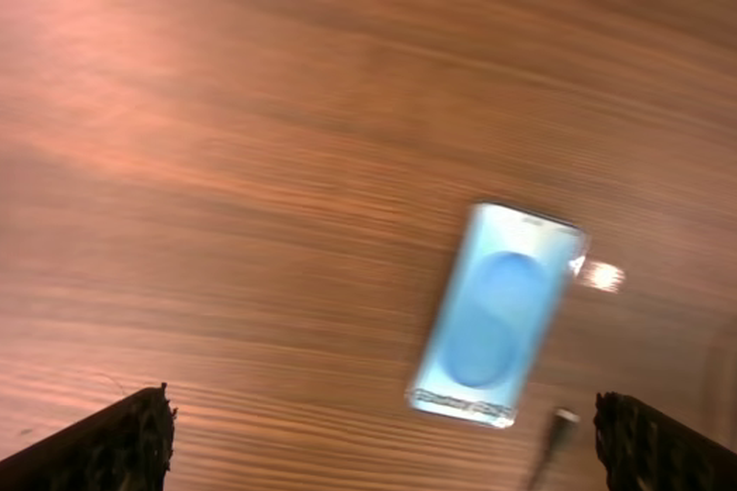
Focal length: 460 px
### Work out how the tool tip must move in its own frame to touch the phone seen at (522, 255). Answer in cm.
Right: 8.3 centimeters / down: 5.7 centimeters / forward: 19.2 centimeters

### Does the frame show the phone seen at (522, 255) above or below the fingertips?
Above

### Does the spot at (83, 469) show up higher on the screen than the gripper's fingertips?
No

